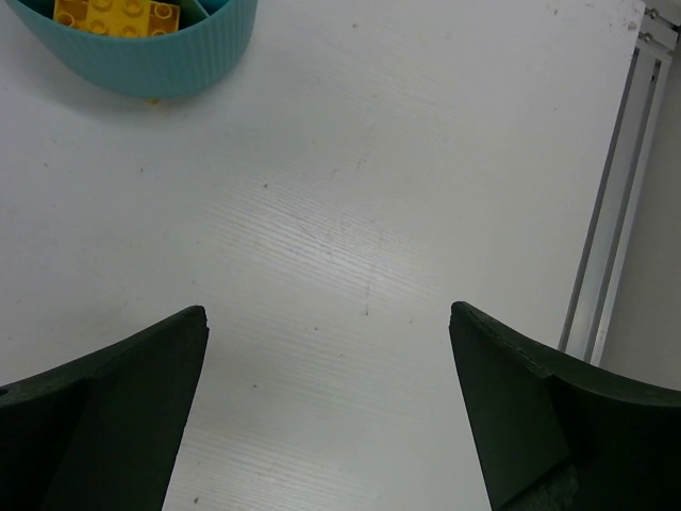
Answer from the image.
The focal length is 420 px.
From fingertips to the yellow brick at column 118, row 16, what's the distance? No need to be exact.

21 cm

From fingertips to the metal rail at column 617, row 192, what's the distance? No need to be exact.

39 cm

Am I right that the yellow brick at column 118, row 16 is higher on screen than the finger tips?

yes

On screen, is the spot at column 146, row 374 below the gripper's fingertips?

yes

